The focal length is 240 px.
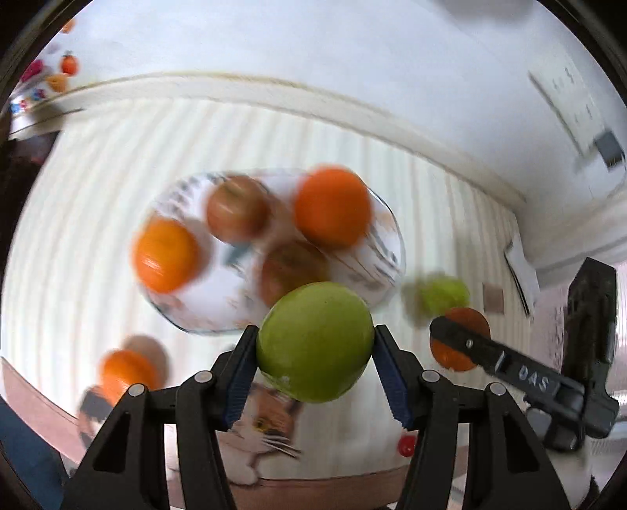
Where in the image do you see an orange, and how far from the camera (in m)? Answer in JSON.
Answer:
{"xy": [123, 372], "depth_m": 0.138}

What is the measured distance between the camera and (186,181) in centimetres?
21.3

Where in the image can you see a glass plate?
(386,235)

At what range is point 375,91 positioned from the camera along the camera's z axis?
26.8 centimetres

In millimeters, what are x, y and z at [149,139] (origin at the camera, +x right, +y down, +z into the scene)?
(-227, -173, 239)

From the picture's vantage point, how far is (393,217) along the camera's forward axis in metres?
0.268

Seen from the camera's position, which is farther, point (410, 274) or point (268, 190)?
point (410, 274)

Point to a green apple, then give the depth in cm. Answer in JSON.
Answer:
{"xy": [315, 341], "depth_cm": 10.3}

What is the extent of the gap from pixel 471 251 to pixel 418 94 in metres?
0.261

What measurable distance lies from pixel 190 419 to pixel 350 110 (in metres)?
0.376

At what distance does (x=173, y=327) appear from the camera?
203 mm

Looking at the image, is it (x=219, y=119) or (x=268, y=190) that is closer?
(x=268, y=190)

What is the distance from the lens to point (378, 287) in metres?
0.250

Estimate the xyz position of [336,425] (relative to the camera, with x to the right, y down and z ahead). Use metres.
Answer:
(0.023, 0.173, 0.219)

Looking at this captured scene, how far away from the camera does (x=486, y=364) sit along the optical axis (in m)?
0.105

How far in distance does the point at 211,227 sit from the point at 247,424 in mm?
193

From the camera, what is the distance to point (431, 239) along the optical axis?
0.317 m

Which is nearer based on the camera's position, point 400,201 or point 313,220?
point 313,220

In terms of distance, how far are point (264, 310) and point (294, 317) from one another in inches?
4.69

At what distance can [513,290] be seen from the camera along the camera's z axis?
0.359 meters
